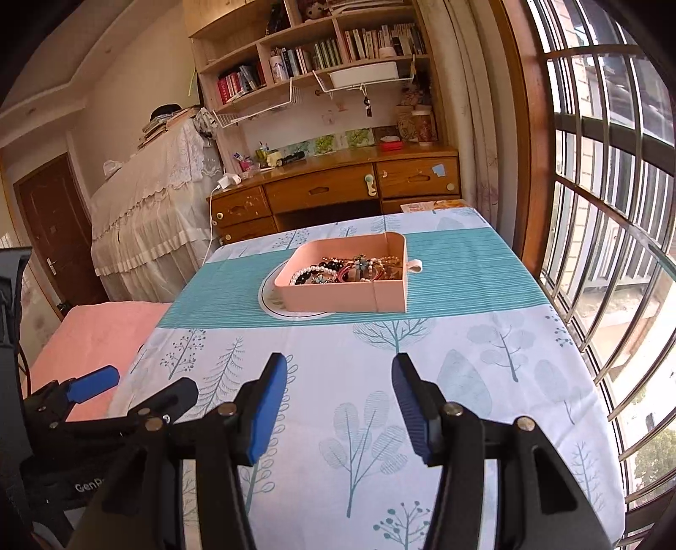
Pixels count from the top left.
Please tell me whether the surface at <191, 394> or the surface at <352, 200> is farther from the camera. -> The surface at <352, 200>
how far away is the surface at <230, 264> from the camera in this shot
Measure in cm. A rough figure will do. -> About 55 centimetres
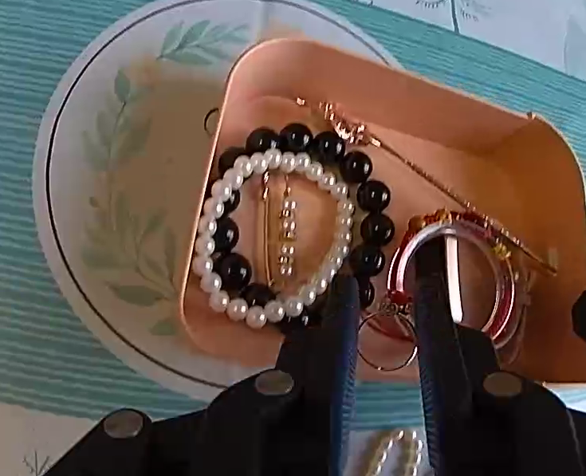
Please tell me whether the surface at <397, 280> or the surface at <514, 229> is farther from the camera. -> The surface at <514, 229>
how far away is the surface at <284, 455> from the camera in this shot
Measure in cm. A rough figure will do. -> About 8 centimetres
